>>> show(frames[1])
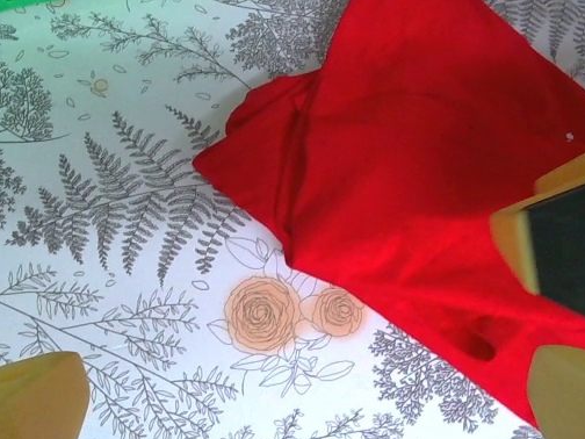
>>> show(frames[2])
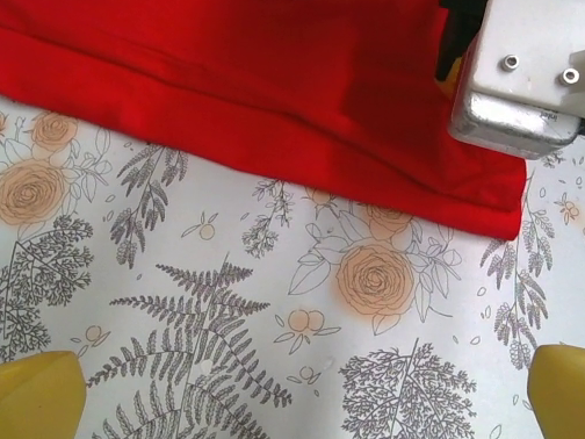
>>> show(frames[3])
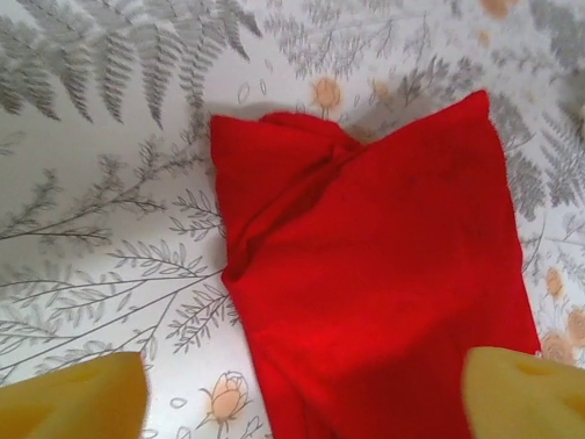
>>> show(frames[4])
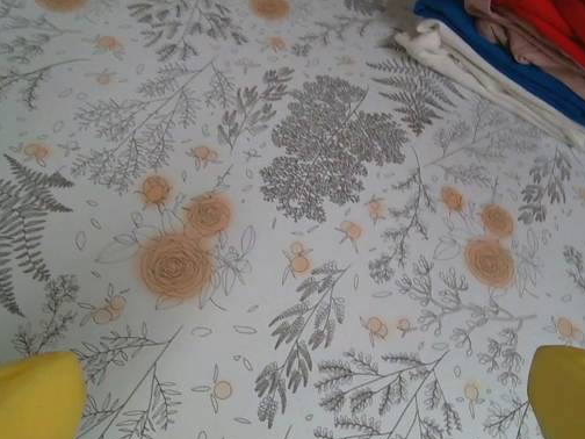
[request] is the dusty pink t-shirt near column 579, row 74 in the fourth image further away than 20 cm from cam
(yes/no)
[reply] yes
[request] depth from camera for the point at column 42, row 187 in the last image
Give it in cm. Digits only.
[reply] 28.3
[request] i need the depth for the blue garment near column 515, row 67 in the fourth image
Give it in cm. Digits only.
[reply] 39.9
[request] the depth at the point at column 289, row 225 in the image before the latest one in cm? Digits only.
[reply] 20.3
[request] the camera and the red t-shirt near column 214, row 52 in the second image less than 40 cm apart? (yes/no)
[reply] yes
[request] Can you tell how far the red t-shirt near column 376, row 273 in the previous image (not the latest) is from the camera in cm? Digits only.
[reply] 22.0
